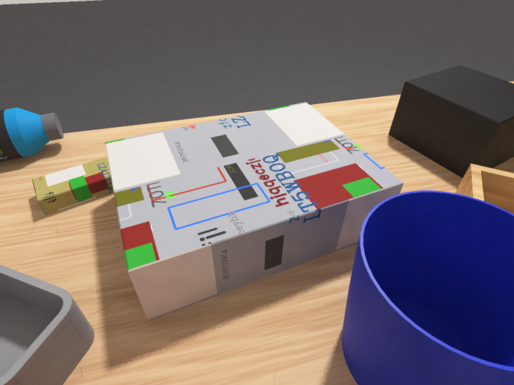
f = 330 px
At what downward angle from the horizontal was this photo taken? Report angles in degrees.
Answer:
41 deg.
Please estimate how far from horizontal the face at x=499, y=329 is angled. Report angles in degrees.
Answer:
84 deg.
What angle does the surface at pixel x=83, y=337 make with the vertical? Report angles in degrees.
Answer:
0 deg.
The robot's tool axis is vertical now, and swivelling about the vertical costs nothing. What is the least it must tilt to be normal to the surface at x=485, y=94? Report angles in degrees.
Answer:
0 deg.
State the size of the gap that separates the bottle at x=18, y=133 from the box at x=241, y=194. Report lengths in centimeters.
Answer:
11 centimeters.
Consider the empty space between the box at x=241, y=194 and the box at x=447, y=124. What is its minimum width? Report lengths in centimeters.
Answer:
12 centimeters.
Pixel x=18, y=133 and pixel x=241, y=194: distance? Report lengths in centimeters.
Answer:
27 centimeters.
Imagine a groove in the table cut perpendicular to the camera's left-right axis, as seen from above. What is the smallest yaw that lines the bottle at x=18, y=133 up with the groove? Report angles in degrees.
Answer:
65 deg.
